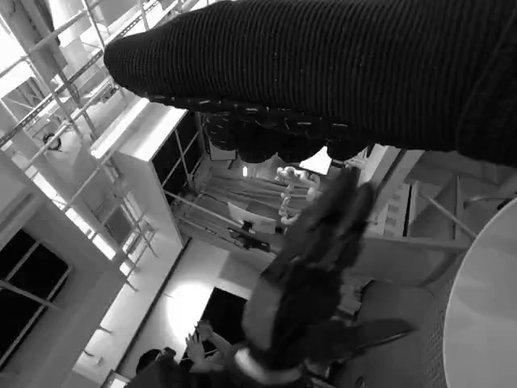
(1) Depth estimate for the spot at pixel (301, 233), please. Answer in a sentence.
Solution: The camera sees the spot at pixel (301, 233) at a depth of 20.2 centimetres.
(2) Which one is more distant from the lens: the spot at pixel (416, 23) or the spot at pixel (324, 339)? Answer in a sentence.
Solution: As for the spot at pixel (416, 23) and the spot at pixel (324, 339), the farther away is the spot at pixel (324, 339).
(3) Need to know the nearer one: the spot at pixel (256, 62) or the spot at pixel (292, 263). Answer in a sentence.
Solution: In the depth comparison of the spot at pixel (256, 62) and the spot at pixel (292, 263), the closer one is the spot at pixel (256, 62).
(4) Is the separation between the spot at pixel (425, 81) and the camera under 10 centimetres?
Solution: Yes
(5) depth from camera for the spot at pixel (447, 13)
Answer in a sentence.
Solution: The spot at pixel (447, 13) is at a depth of 6.5 centimetres.
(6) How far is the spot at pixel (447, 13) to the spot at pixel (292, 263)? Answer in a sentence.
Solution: The distance from the spot at pixel (447, 13) to the spot at pixel (292, 263) is 15.4 centimetres.
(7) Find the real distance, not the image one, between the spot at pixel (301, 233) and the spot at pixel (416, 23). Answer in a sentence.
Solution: The estimated distance from the spot at pixel (416, 23) to the spot at pixel (301, 233) is 14.7 centimetres.
